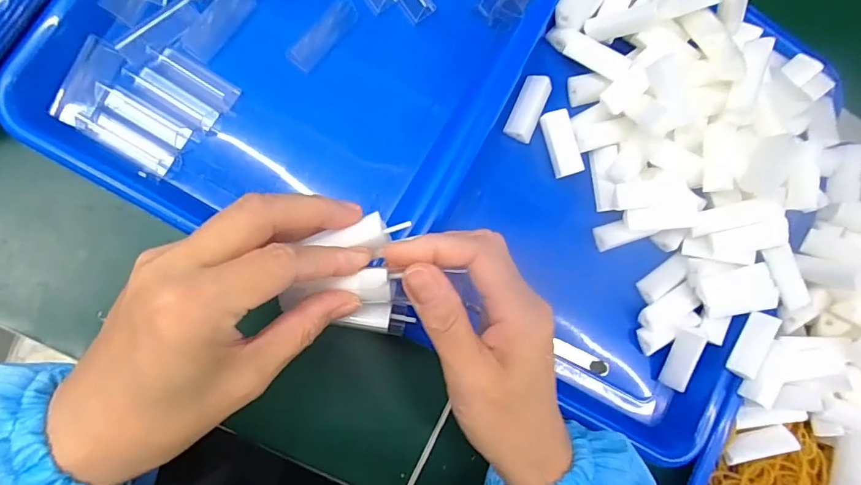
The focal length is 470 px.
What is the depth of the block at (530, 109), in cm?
33.5
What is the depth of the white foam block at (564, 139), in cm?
33.5
